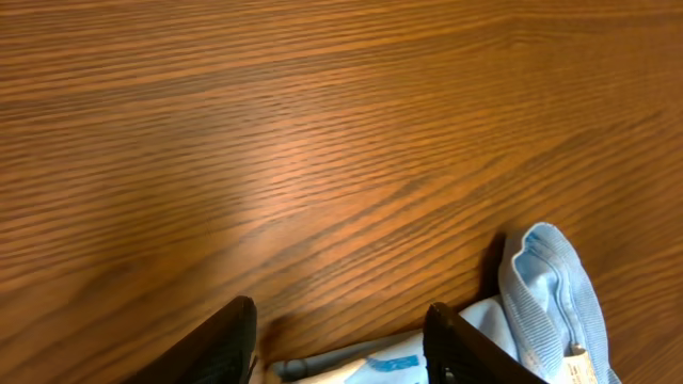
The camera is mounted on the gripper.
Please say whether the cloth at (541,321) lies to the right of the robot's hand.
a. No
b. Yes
b

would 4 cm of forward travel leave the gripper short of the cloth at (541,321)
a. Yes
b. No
a

